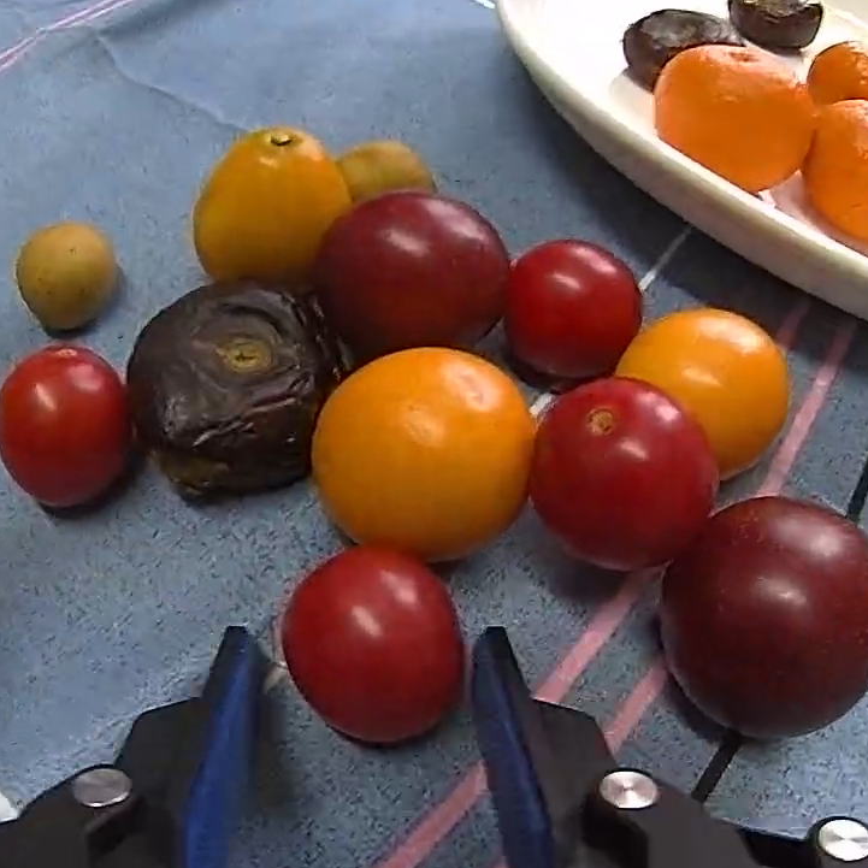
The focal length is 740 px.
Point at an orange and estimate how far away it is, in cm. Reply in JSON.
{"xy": [420, 449], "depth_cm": 11.8}
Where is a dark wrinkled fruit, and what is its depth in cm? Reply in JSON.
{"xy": [232, 373], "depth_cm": 13.5}
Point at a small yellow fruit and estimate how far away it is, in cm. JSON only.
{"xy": [65, 264], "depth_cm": 15.9}
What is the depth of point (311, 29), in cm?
24.8
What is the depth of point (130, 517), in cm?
14.4
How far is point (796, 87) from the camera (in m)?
0.155
